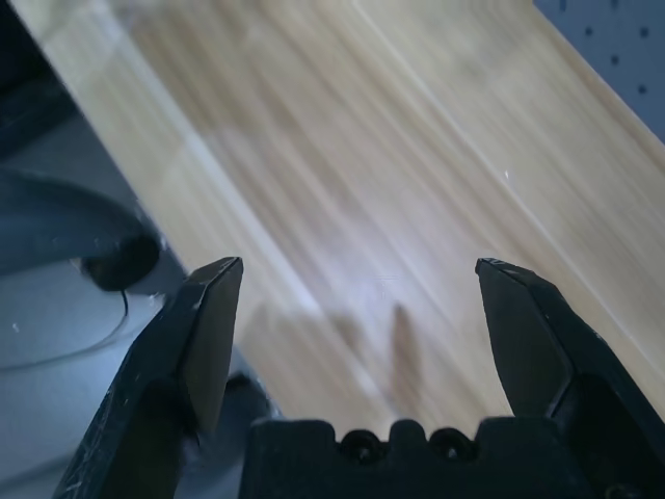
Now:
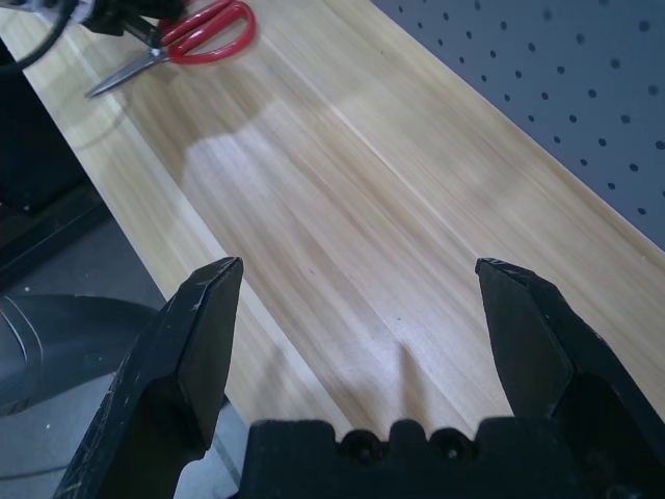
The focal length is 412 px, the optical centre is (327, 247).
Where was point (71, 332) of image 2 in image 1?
[21, 211]
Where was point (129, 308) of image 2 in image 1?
[89, 197]
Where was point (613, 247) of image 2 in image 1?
[603, 135]
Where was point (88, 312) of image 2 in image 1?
[42, 193]
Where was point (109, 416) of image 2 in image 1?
on the gripper
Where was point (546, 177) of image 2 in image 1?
[543, 56]
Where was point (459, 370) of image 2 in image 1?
[431, 251]
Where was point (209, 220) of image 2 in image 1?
[170, 83]
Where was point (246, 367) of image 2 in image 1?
[208, 239]
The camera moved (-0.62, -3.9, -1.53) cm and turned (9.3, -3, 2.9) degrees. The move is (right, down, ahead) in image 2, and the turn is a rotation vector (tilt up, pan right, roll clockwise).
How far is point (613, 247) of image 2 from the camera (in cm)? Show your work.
Same point in image 1: (603, 135)
Lens distortion: small
Corrected for the turn = (603, 135) rotated by (-9.3, 3, -2.9) degrees = (621, 187)
Disparity in y = 187 - 247 = -60 px
Pixels from centre = 187 - 247 = -60 px
Depth = (focal length * move down - pixels from centre * move ahead) / disparity = (412 * (-3.9) - (-60) * (-1.53)) / (-60) = (-1606.8 - 91.8) / (-60) = -1698.6 / (-60) = 28.3 cm
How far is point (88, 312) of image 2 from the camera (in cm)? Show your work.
Same point in image 1: (42, 193)
Lens distortion: small
Corrected for the turn = (42, 193) rotated by (-9.3, 3, -2.9) degrees = (74, 274)
Disparity in y = 274 - 312 = -38 px
Pixels from centre = 274 - 247 = 27 px
Depth = (focal length * move down - pixels from centre * move ahead) / disparity = (412 * (-3.9) - 27 * (-1.53)) / (-38) = (-1606.8 - (-41.31)) / (-38) = -1565.49 / (-38) = 41.2 cm
